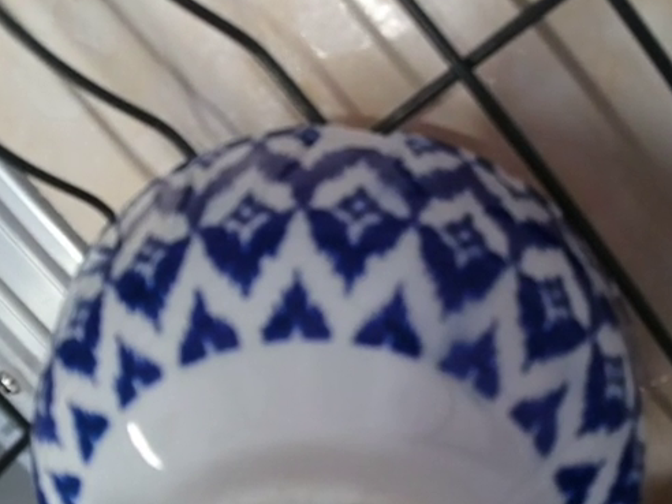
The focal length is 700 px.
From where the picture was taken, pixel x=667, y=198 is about 12.7 cm away.
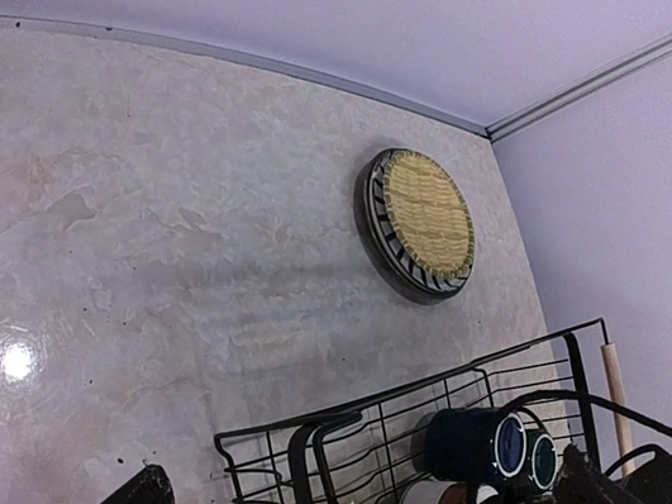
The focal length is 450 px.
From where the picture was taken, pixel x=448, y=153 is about 73.4 cm away.
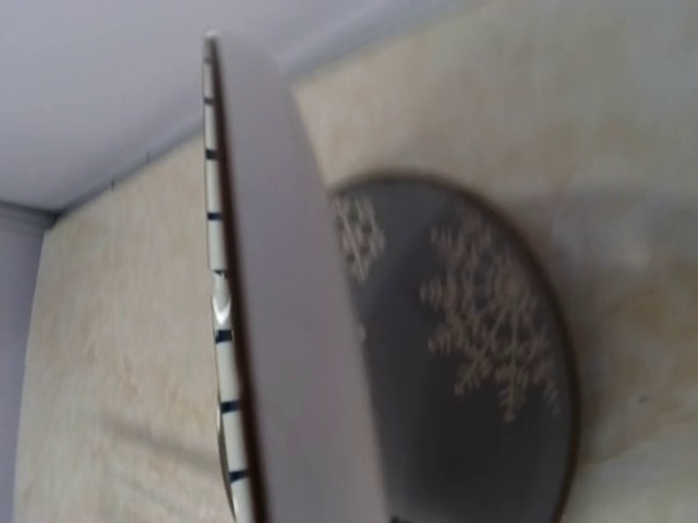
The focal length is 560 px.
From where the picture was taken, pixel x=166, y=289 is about 44.9 cm away.
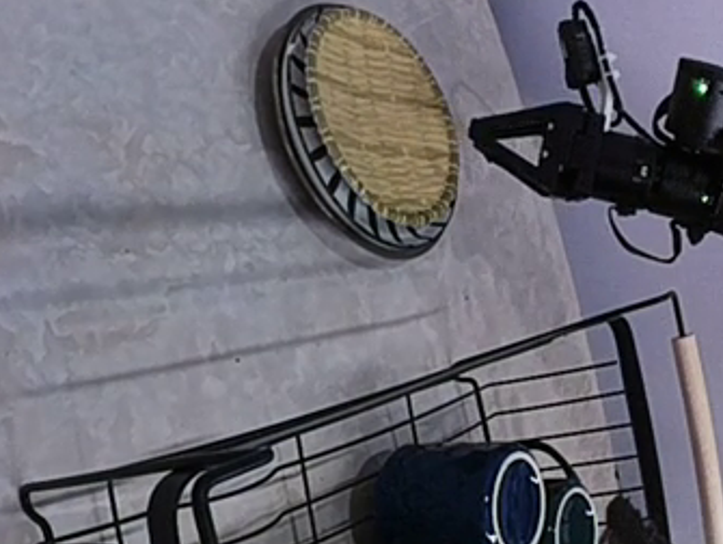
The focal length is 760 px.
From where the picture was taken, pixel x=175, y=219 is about 44.9 cm away.
